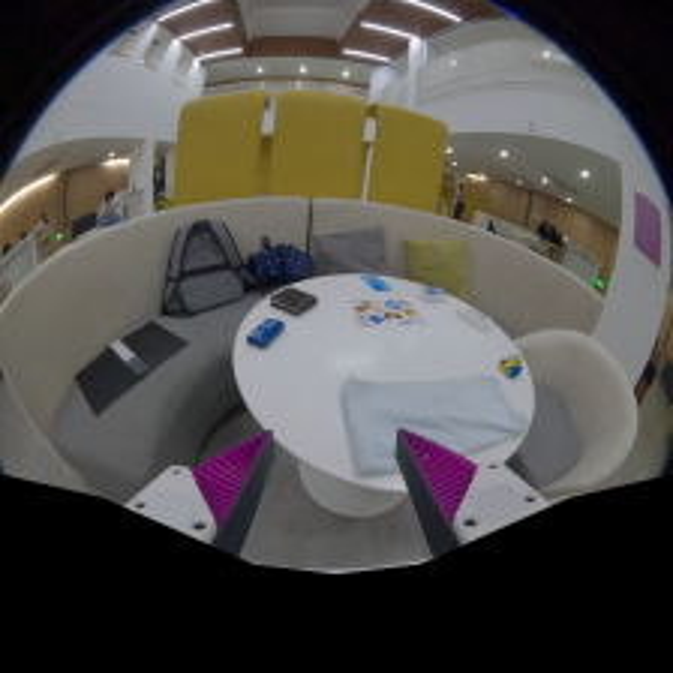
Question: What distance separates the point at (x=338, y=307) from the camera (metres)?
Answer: around 0.773 metres

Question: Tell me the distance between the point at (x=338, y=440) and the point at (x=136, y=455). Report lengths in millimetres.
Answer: around 577 millimetres

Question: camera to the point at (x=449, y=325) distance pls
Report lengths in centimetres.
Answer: around 75.8 centimetres

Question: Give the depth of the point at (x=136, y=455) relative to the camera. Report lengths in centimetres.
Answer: around 49.5 centimetres

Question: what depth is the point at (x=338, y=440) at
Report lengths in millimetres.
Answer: around 412 millimetres

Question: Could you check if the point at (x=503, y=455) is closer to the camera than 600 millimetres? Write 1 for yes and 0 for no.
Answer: 1

